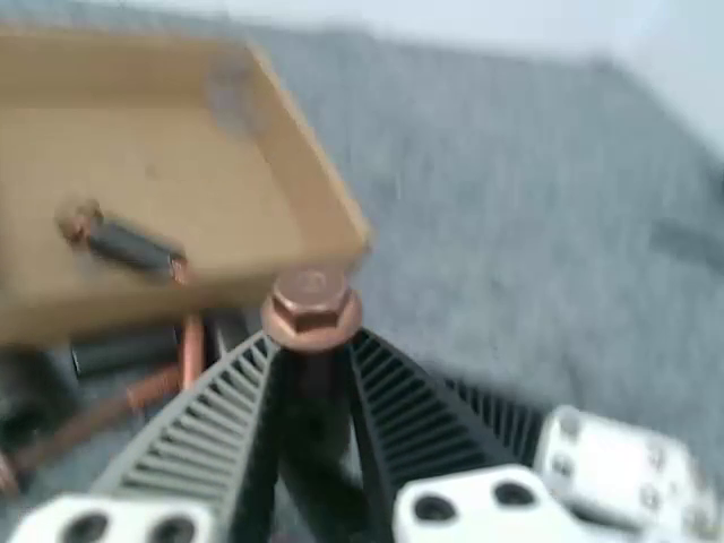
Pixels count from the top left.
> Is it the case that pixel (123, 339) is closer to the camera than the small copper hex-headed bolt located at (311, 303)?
no
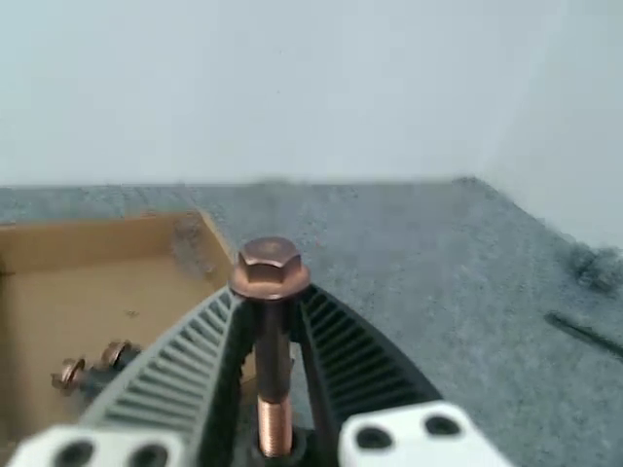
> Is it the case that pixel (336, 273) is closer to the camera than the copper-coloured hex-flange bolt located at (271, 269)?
no
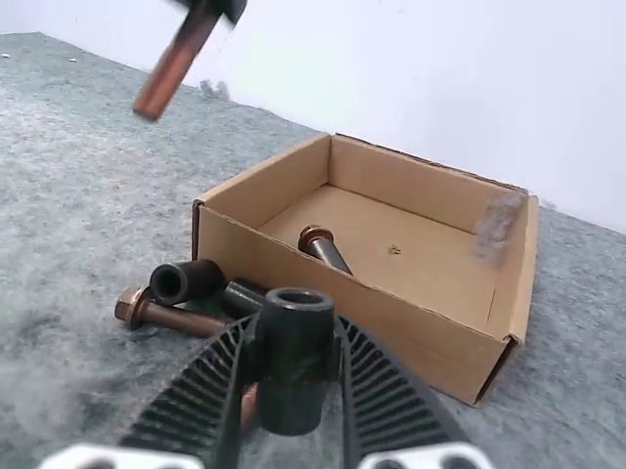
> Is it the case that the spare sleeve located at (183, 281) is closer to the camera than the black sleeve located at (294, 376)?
no
